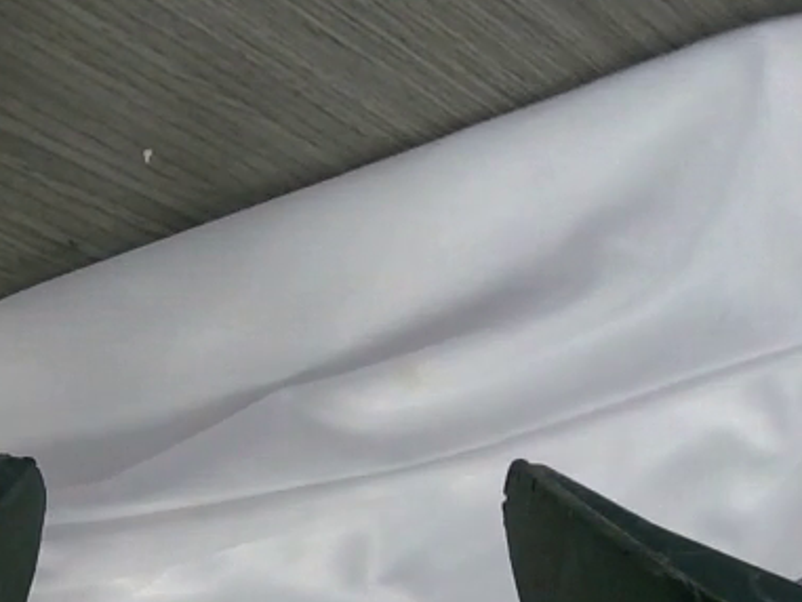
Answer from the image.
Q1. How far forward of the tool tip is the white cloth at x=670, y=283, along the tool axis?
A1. Estimated 11.5cm.

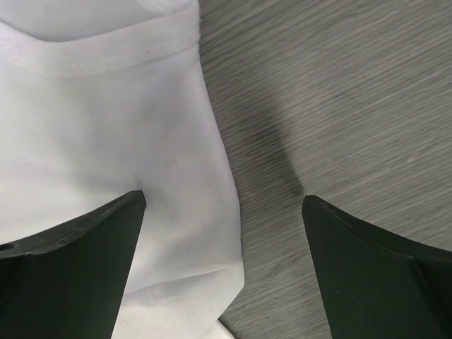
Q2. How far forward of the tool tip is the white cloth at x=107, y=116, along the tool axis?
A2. Estimated 2.7cm.

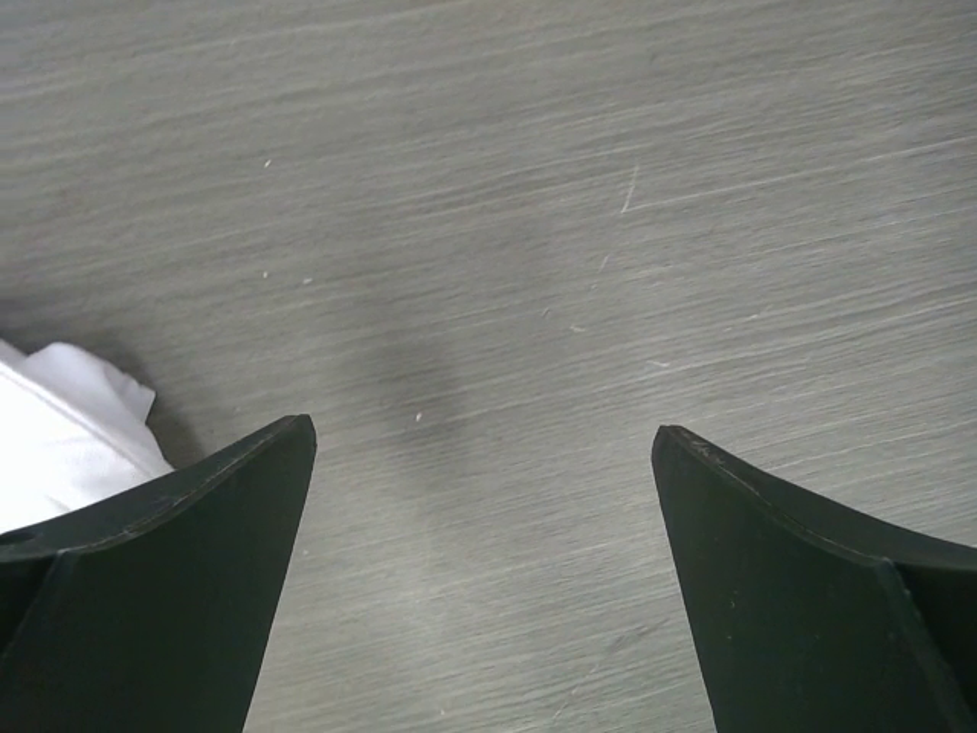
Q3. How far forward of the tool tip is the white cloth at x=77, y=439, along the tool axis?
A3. Estimated 7.1cm.

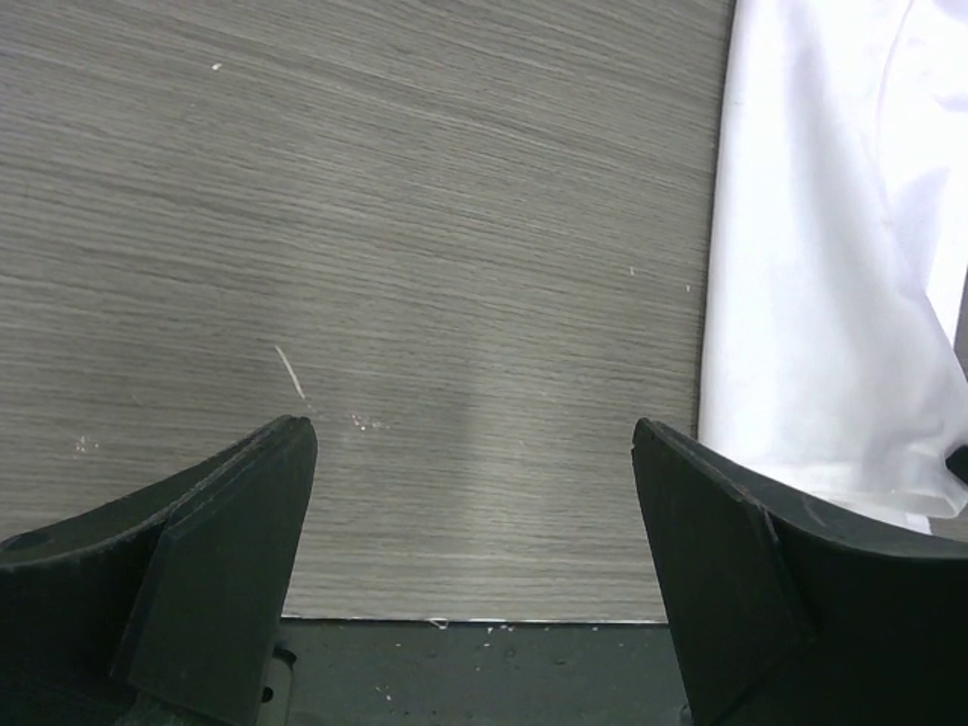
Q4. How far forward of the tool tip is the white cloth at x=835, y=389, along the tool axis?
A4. Estimated 12.0cm.

